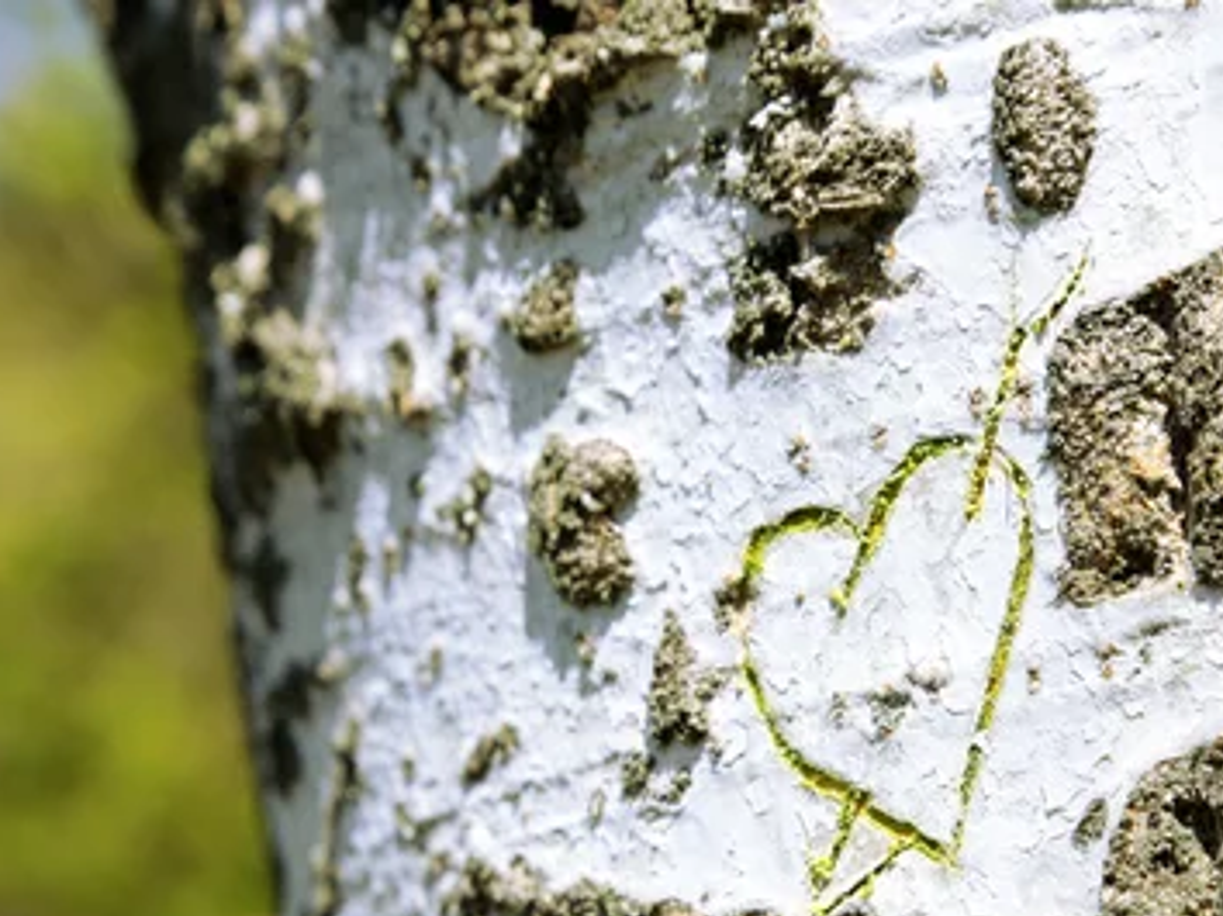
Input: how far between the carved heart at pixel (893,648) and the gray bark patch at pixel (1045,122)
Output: Around 8.3cm.
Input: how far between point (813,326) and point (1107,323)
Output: Around 5.0cm.
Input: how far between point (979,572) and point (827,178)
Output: Around 6.7cm.
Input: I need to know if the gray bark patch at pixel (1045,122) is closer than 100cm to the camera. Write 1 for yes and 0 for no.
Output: 1
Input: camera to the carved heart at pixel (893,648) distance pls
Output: 56.8cm or so.
